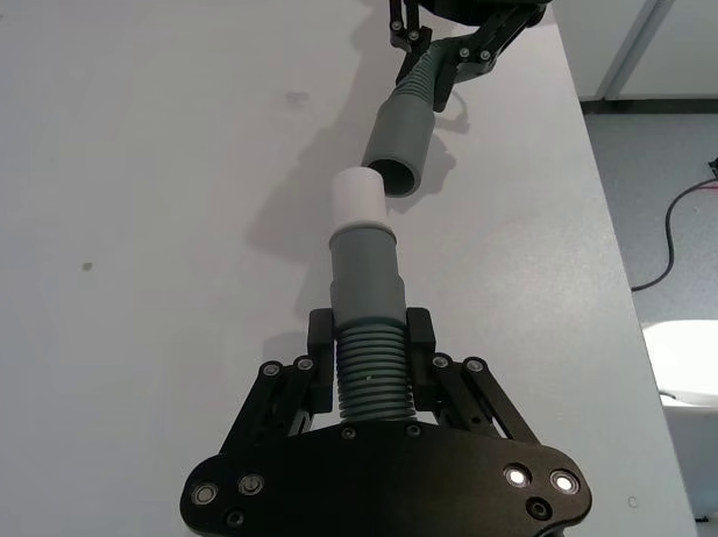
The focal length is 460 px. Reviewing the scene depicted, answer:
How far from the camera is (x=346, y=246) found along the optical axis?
17.0 cm

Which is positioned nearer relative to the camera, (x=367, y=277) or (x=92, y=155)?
(x=367, y=277)

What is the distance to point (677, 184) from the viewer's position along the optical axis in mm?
1170

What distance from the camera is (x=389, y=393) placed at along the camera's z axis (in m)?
0.145

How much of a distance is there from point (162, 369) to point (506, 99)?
28.9 centimetres

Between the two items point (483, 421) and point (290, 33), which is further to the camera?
point (290, 33)

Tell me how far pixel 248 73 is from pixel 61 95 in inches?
5.77

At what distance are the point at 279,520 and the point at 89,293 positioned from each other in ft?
0.752

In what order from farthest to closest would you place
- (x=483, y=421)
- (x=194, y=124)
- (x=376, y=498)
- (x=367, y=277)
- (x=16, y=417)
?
1. (x=194, y=124)
2. (x=16, y=417)
3. (x=367, y=277)
4. (x=483, y=421)
5. (x=376, y=498)

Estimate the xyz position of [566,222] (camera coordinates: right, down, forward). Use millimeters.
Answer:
(127, -28, 280)

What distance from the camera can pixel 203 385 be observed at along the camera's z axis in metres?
0.244

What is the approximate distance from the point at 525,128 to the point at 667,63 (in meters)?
1.082

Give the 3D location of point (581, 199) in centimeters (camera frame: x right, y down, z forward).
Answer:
(14.0, -4.3, 28.7)

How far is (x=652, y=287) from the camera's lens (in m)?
1.015

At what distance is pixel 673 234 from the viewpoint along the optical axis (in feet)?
3.578

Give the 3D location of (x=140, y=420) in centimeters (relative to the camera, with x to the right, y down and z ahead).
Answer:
(-11.2, 7.8, 23.1)

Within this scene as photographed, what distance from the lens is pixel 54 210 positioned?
0.975ft

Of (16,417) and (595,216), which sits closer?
(16,417)

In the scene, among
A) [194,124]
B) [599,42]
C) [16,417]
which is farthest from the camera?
[599,42]

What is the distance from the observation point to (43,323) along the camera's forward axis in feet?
0.835

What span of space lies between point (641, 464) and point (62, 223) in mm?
359

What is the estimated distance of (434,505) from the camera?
0.300 ft

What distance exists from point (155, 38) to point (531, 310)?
1.273 ft
